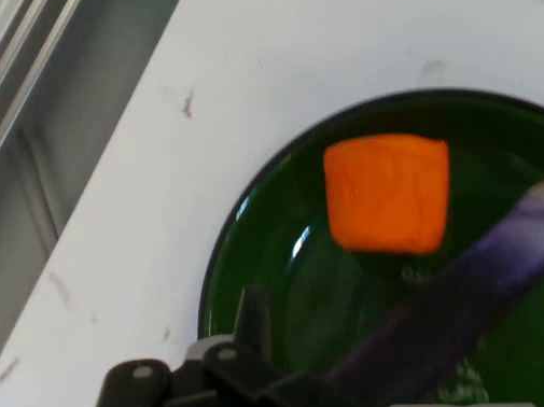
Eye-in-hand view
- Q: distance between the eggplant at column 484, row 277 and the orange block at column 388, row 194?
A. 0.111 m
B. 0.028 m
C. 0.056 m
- C. 0.056 m
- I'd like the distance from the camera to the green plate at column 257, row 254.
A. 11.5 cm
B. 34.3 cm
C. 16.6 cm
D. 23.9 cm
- B. 34.3 cm
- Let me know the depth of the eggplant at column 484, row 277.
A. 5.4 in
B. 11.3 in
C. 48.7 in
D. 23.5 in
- B. 11.3 in
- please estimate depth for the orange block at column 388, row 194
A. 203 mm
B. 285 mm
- B. 285 mm
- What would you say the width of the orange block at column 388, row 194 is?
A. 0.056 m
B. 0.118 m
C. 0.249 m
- A. 0.056 m
